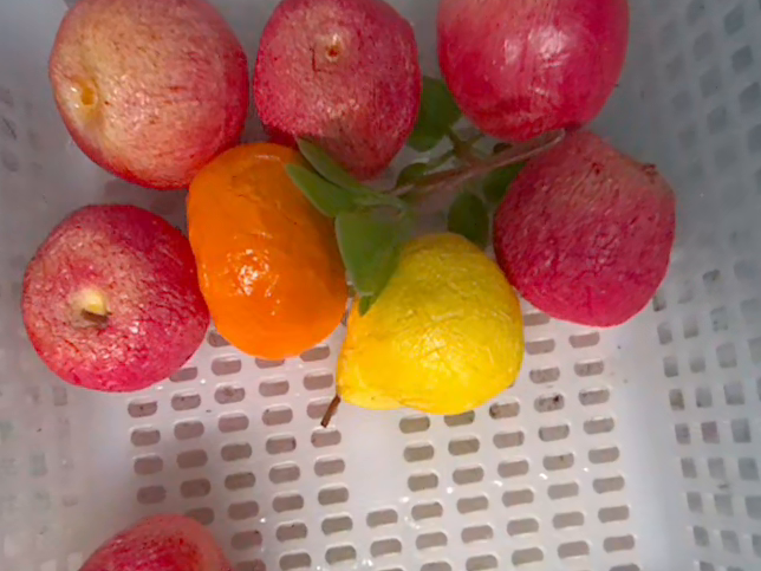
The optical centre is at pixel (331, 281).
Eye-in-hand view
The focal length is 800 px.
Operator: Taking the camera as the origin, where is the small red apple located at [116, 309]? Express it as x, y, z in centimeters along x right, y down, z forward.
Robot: -7.2, -0.5, 23.7
